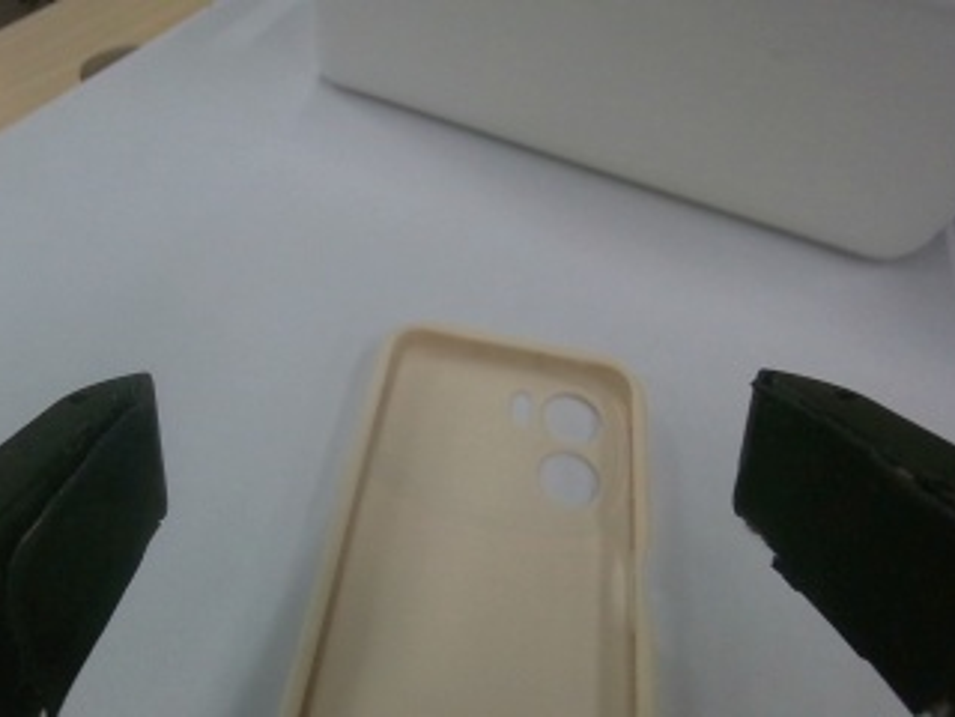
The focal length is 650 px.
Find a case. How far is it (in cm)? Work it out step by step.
Pixel: (484, 551)
Opposite edges: (338, 522), (646, 522)
Size in the image = 646 - 338 = 308 px
True size: about 8.4 cm
Depth = focal length * true size / size in the image = 650 * 8.4 / 308 = 17.7 cm
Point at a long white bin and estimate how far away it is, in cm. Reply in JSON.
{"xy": [708, 103], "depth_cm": 22.9}
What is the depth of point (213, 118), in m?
0.281
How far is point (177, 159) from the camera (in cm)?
26.2
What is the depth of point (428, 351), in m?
0.211
